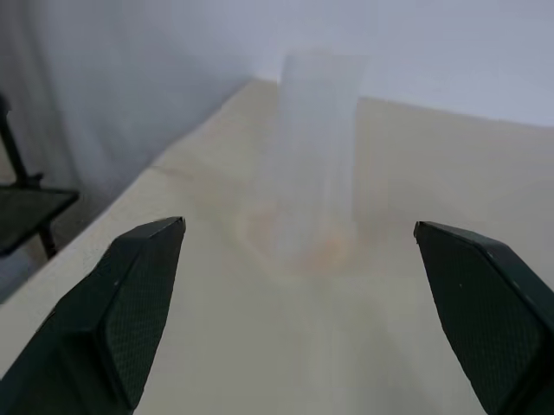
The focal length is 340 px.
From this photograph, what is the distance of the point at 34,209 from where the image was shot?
693mm

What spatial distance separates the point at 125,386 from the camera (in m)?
0.064

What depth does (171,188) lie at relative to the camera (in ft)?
1.060

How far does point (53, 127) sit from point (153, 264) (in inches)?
37.42

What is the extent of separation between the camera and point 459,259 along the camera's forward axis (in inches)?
3.16

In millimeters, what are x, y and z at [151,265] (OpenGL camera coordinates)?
(-28, -13, -75)

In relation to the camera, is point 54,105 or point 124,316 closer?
point 124,316

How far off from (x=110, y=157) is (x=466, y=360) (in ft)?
2.974

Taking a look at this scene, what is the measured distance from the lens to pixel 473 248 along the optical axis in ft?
0.247

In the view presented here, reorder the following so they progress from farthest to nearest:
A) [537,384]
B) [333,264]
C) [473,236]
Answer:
[333,264] → [473,236] → [537,384]

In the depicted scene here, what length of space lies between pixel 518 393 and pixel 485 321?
1.4 cm

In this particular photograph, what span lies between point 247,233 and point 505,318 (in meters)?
0.217

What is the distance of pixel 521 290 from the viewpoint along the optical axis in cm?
6.3

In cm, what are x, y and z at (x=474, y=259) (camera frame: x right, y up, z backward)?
(4.3, -1.1, -7.5)

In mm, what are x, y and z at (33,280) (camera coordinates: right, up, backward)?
(-157, -46, -216)

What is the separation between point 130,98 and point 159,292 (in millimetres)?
802

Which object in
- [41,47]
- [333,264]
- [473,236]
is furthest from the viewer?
[41,47]

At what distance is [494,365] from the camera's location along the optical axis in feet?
0.218

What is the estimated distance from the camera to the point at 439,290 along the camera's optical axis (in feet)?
0.288

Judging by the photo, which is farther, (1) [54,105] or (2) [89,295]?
(1) [54,105]

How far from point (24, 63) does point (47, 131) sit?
0.522ft

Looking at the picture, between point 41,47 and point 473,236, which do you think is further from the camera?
point 41,47

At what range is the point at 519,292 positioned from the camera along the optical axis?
6.3cm
